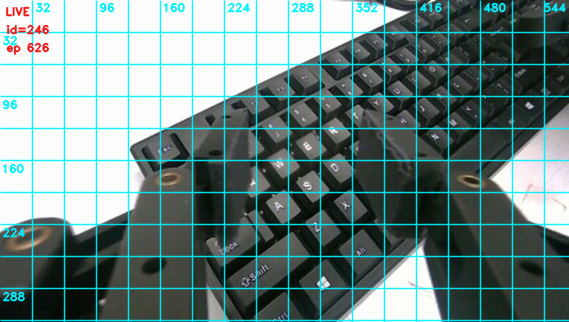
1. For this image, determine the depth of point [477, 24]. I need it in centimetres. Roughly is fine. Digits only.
23
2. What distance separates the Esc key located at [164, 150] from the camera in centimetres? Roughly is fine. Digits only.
15
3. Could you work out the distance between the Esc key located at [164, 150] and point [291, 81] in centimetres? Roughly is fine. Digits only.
9
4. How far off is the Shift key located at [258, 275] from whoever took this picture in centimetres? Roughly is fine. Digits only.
13
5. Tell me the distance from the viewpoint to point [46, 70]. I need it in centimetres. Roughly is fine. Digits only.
19
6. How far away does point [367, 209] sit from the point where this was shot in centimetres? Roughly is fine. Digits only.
15
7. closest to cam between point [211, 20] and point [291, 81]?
point [291, 81]
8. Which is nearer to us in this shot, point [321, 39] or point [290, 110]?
point [290, 110]
